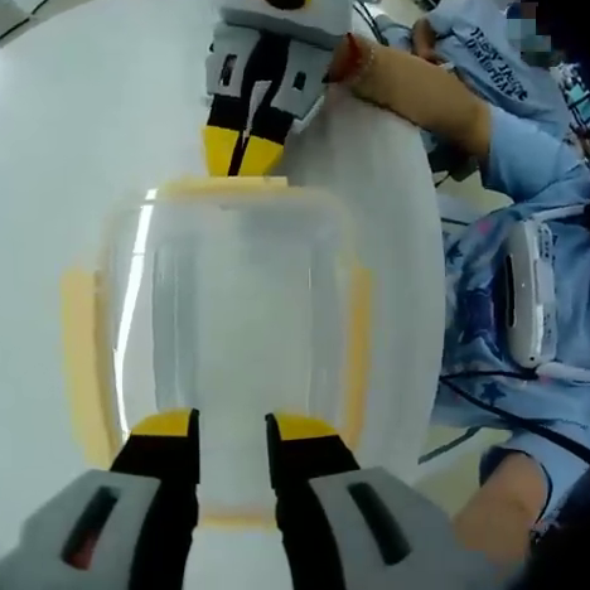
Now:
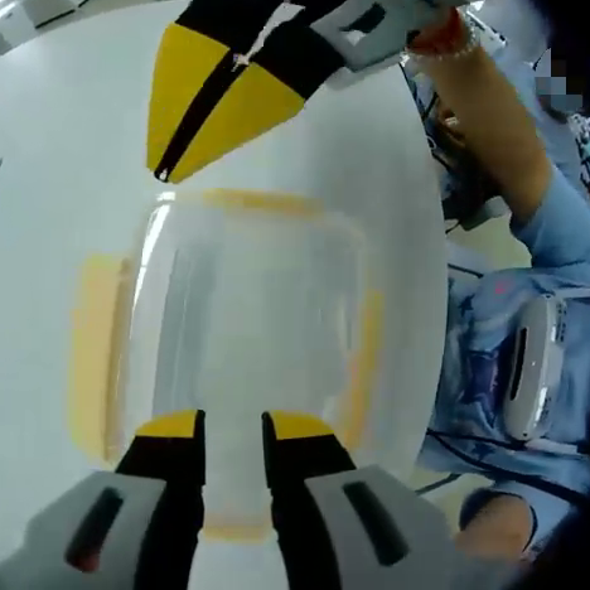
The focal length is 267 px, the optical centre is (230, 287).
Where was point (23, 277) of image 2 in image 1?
[14, 299]
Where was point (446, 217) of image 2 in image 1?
[434, 170]
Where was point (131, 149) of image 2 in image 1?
[97, 152]
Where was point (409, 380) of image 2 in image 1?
[408, 348]
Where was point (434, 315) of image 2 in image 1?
[428, 279]
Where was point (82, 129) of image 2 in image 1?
[46, 140]
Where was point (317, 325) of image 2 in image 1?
[307, 305]
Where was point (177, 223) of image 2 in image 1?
[152, 221]
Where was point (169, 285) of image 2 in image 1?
[154, 285]
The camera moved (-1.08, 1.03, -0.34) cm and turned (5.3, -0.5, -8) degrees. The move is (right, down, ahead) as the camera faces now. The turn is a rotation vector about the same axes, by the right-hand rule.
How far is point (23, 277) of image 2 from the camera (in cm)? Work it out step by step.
Match in image 1: (14, 299)
Lens distortion: too large to triangulate
Estimated depth ~ 21.5 cm
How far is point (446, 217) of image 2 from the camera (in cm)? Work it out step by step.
Match in image 1: (434, 170)
Lens distortion: too large to triangulate
Estimated depth ~ 57.6 cm
